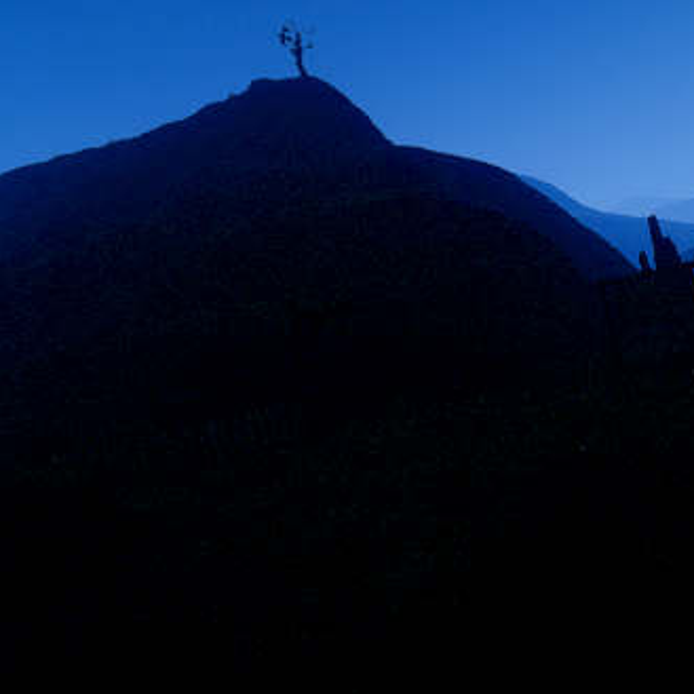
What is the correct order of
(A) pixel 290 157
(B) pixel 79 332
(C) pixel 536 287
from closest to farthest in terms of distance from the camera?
(C) pixel 536 287 → (B) pixel 79 332 → (A) pixel 290 157

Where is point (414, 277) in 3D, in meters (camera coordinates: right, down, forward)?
(2.05, -2.08, 19.99)

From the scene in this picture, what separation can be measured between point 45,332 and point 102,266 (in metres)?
3.33

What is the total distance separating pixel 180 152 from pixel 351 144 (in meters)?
12.0

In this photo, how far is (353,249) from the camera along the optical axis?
22.6m

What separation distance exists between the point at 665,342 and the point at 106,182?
35.8 metres

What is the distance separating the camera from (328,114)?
43.6 meters

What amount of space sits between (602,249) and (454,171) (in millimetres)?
10484

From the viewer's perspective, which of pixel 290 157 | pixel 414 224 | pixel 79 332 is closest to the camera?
pixel 414 224

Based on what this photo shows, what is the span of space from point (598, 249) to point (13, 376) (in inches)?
1242

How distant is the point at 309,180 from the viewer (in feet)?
106

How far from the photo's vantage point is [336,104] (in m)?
44.6

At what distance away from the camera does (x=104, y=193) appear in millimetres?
41703

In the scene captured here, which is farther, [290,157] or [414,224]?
[290,157]

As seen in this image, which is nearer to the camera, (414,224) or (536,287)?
(536,287)

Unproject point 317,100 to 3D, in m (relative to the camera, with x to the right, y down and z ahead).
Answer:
(-1.84, -16.15, 44.16)

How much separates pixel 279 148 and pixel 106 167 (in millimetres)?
12833

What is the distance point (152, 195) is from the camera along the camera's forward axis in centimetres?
4019

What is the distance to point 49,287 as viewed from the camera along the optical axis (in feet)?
92.9

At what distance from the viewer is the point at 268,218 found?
26.4 m

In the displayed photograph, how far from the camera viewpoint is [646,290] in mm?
15122

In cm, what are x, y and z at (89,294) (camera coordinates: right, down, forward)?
(-948, -201, 2670)

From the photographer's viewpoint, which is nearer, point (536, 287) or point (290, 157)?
point (536, 287)
